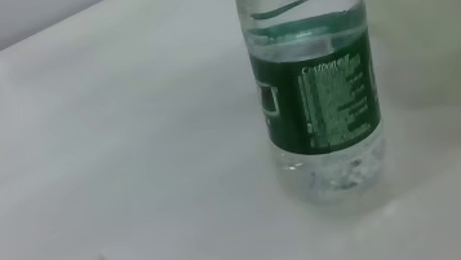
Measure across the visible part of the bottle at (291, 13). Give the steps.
Real size: about 5.7 cm
Edges: (240, 21), (363, 3)
Size in the image = sqrt((363 - 240)^2 + (21 - 3)^2) = 124 px
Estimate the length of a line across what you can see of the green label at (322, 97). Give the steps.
Real size: about 5.6 cm
Edges: (263, 110), (375, 87)
Size in the image = sqrt((375 - 263)^2 + (110 - 87)^2) = 114 px
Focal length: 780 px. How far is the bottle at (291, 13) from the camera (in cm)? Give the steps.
Distance from the camera = focal length * real size / size in the image = 780 * 5.7 / 124 = 35.9 cm
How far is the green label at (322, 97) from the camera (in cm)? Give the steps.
Distance from the camera = focal length * real size / size in the image = 780 * 5.6 / 114 = 38.3 cm
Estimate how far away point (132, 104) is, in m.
0.617
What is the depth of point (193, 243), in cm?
43.7
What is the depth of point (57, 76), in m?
0.718
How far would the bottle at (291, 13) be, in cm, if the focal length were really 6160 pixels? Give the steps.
Distance from the camera = focal length * real size / size in the image = 6160 * 5.7 / 124 = 283.2 cm
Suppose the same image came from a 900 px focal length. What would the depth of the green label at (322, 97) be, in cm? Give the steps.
Distance from the camera = focal length * real size / size in the image = 900 * 5.6 / 114 = 44.2 cm
